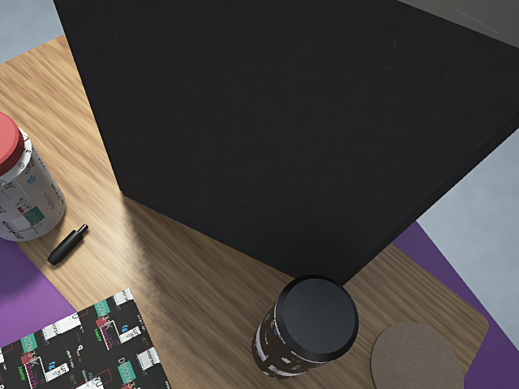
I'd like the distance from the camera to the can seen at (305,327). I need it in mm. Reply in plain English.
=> 230mm or so.
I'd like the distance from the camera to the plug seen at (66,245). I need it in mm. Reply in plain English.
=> 358mm or so.
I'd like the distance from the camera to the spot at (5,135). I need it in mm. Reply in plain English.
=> 287mm or so.
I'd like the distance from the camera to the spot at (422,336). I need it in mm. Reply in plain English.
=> 369mm or so.
